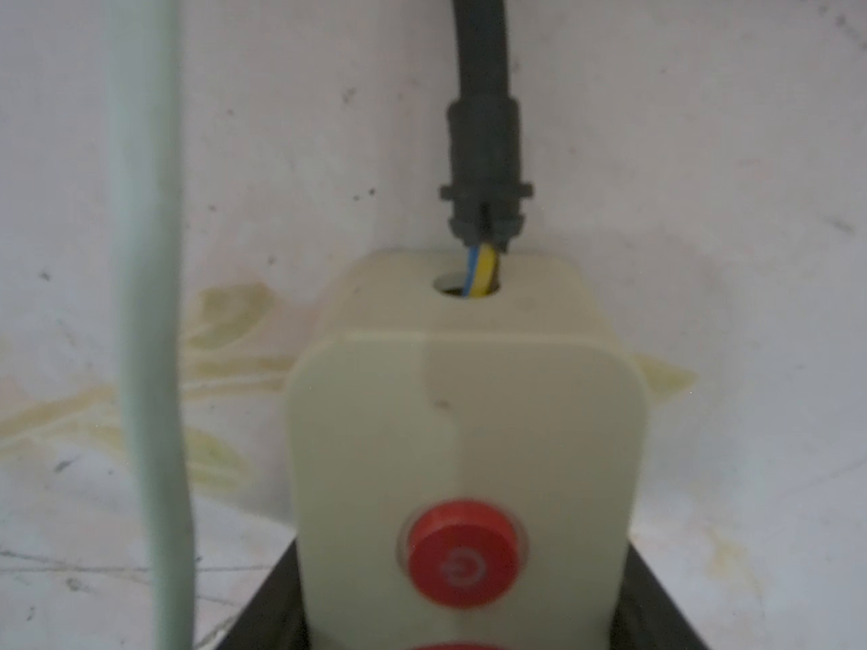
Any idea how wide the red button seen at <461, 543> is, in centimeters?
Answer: 1.7 cm
